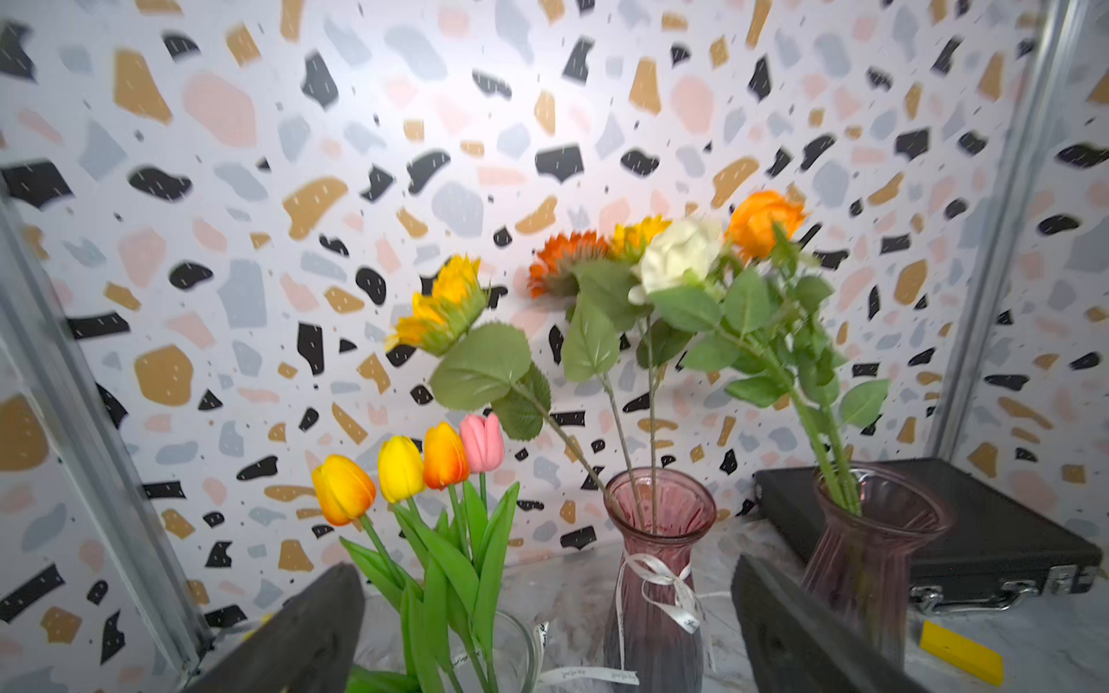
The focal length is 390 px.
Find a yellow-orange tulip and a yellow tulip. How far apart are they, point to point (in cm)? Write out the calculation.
Yellow-orange tulip: at (344, 487), depth ≈ 25.4 cm
Yellow tulip: at (398, 458), depth ≈ 27.4 cm
Difference across the image ≈ 3.1 cm
Depth difference = 27.4 - 25.4 = 2.0 cm
Distance = √(difference across the image² + depth difference²) = √(3.1² + 2.0²) = 3.7 cm
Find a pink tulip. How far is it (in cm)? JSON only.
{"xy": [479, 429], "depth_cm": 29.1}
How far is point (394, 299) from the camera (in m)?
0.433
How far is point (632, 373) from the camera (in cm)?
54.0
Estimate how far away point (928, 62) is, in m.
0.509
